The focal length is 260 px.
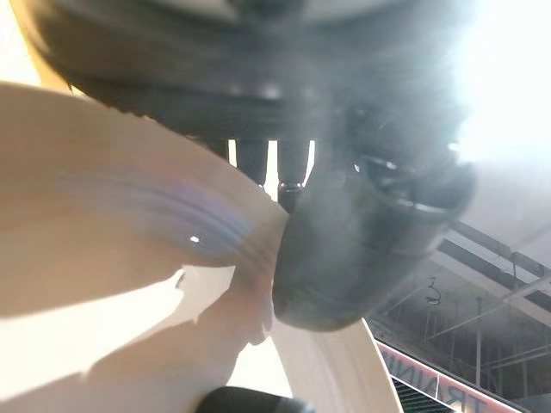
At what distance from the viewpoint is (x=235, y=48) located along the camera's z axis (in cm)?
4.8

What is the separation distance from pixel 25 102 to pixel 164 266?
70 mm

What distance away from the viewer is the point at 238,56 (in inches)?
1.91

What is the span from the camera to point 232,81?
0.051 meters

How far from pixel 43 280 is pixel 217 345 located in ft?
0.179

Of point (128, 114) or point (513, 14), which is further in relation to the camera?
point (513, 14)

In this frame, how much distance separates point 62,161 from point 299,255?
97mm

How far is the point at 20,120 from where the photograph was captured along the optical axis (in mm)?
45

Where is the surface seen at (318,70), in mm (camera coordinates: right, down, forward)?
(6, -28, 49)

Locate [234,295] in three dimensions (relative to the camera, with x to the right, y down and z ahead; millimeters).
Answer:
(-17, 25, 84)

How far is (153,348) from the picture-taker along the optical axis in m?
0.078

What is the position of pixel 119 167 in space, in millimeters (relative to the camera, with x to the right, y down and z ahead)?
(-69, -21, 108)

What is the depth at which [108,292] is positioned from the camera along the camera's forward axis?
8.8 centimetres

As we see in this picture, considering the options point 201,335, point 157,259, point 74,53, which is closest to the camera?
point 74,53

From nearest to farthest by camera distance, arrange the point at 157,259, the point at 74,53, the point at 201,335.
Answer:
the point at 74,53, the point at 201,335, the point at 157,259

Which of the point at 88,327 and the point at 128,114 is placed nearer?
the point at 128,114

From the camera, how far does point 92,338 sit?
2.93 inches

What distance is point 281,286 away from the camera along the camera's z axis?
75 millimetres

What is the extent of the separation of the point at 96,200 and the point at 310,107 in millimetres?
95

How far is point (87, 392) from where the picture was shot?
0.176ft

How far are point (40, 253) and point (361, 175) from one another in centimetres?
9.8

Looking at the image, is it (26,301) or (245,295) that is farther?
(245,295)

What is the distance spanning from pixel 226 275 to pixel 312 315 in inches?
1.36
